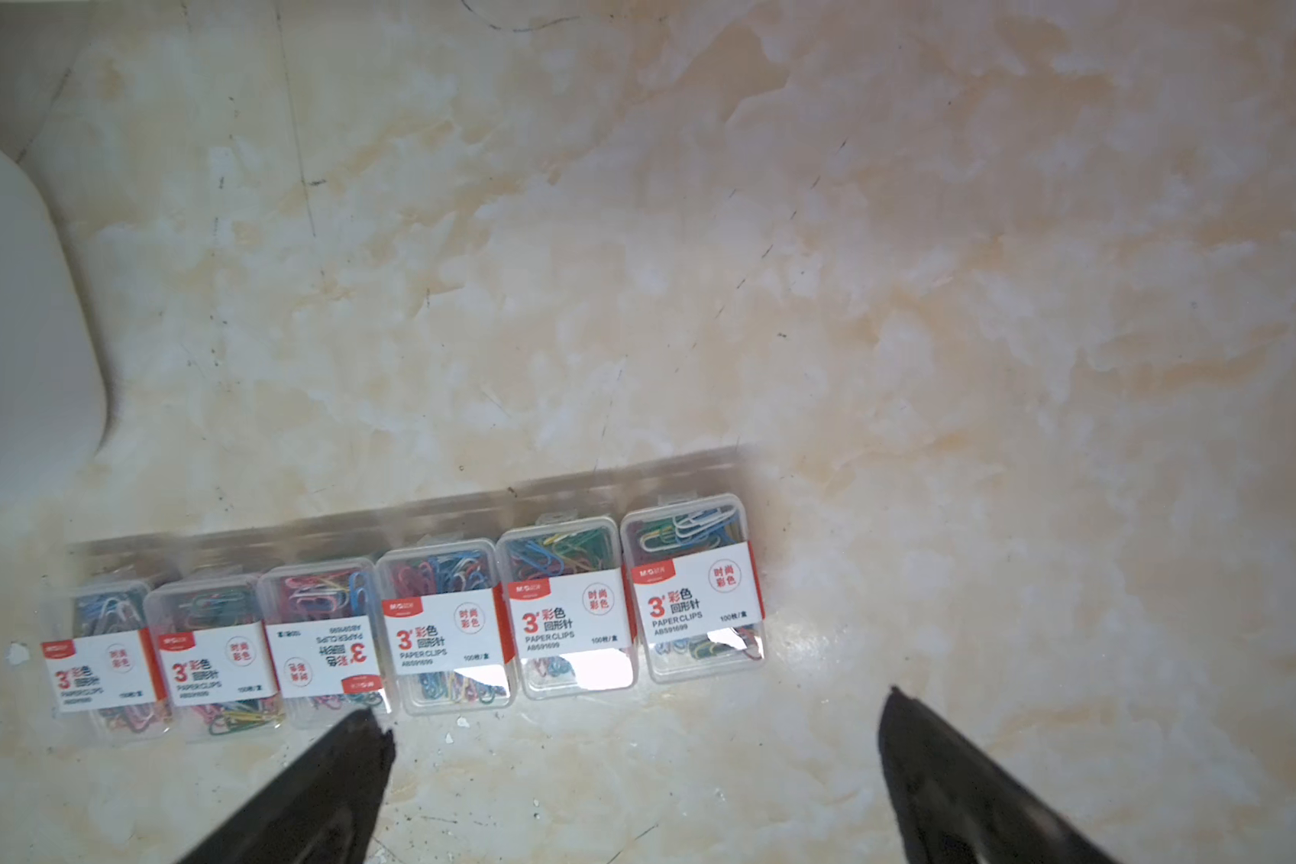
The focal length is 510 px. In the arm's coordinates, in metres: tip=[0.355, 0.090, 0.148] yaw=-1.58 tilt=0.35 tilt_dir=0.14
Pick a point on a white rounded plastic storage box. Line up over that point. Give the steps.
White rounded plastic storage box: at (46, 383)
Going straight down, the gripper lands at: (652, 541)
Gap right in the picture ≈ -0.244 m
Gap up in the picture ≈ 0.058 m
Picture right, in the arm's axes = (cos(yaw), sin(yaw)) = (cos(-1.58), sin(-1.58)) = (-0.009, -1.000)
Picture up, in the arm's axes = (-sin(yaw), cos(yaw)) = (1.000, -0.009)
Move = gap right × picture right + gap up × picture up = -0.244 × (-0.009, -1.000) + 0.058 × (1.000, -0.009) = (0.060, 0.243) m
New position = tip + move = (0.355, 0.090) + (0.060, 0.243) = (0.415, 0.333) m
Distance to move = √(0.060² + 0.243²) = 0.250 m
Lined up already (within 0.02 m)? 0.250 ≥ 0.02, so no
